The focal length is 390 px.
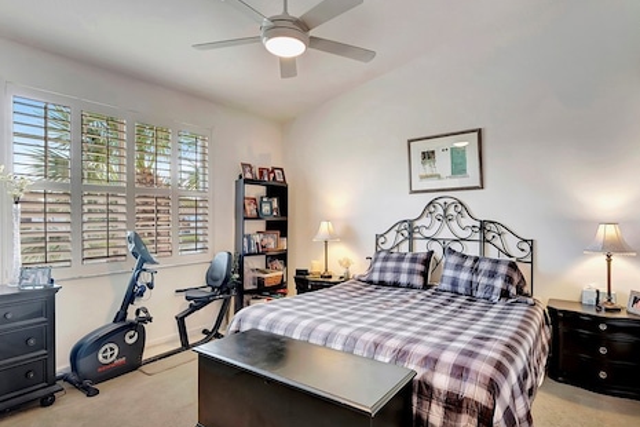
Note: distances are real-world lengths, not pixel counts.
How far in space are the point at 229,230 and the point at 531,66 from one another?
368 centimetres

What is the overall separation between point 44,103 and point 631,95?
4861 mm

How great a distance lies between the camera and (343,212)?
4819 millimetres

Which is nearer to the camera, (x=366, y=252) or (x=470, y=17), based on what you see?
(x=470, y=17)

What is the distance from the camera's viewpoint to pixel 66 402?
293 centimetres

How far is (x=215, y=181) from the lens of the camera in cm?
460

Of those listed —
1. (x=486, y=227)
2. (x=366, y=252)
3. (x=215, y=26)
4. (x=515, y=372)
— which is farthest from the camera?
(x=366, y=252)

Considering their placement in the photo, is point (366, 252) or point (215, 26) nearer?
point (215, 26)

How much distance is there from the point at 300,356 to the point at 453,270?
6.20 feet

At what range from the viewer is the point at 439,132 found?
4.10m

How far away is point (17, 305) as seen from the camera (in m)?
2.79

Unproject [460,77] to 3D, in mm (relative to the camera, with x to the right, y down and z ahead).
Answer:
(1463, -1401, 3950)

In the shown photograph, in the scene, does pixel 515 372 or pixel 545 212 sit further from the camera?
pixel 545 212

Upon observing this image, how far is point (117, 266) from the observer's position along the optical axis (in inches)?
147

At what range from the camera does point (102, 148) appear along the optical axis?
3.70m

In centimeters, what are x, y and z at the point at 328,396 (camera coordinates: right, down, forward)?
(4, 81, 170)

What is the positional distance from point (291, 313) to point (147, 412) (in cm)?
121

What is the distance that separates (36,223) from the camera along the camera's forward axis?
10.8ft

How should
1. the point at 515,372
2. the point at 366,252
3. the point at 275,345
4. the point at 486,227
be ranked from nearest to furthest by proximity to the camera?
1. the point at 515,372
2. the point at 275,345
3. the point at 486,227
4. the point at 366,252

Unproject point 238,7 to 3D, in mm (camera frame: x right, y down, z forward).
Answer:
(-450, -1156, 2227)

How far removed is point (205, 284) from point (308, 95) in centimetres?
253

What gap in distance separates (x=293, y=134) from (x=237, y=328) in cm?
316

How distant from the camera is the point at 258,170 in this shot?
5044 mm
